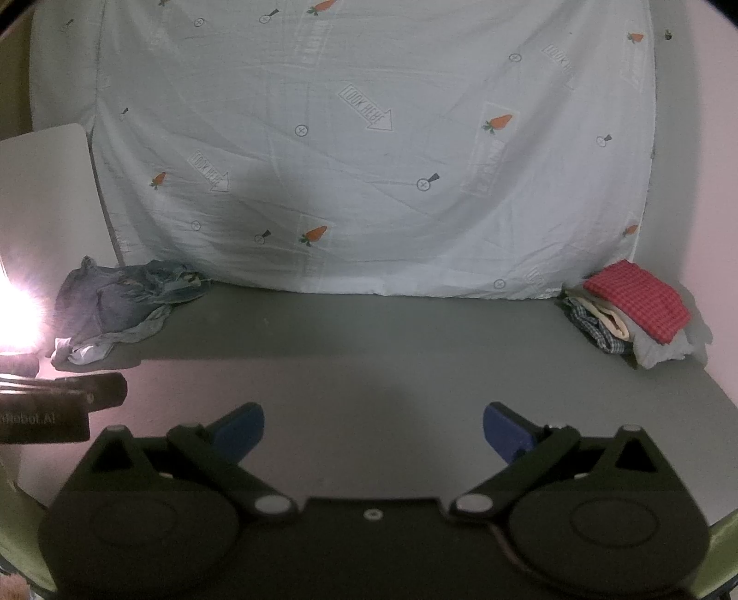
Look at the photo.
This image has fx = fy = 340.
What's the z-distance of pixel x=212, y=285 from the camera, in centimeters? about 87.7 centimeters
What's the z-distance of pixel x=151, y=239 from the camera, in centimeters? about 84.7 centimeters
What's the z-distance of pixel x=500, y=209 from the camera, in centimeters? about 76.1 centimeters
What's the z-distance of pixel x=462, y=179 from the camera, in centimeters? about 73.7 centimeters
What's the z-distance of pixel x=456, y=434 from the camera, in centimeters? about 47.1 centimeters
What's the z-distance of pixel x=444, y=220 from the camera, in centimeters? about 78.3 centimeters
